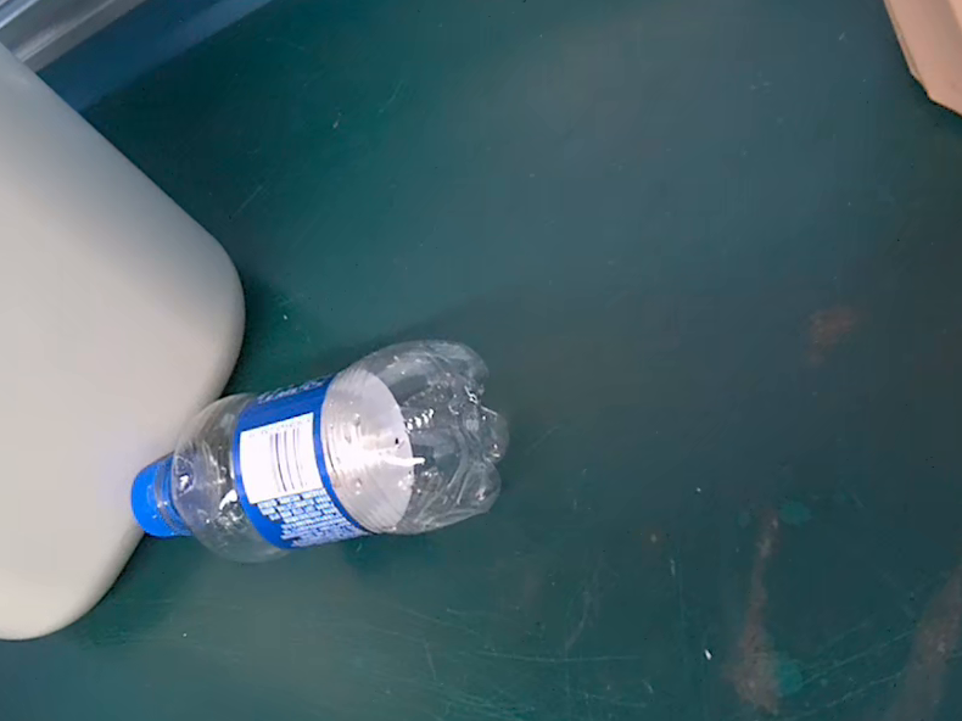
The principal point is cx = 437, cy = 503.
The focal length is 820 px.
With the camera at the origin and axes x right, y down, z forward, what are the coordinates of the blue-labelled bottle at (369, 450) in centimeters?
(-2.8, -0.3, 26.7)
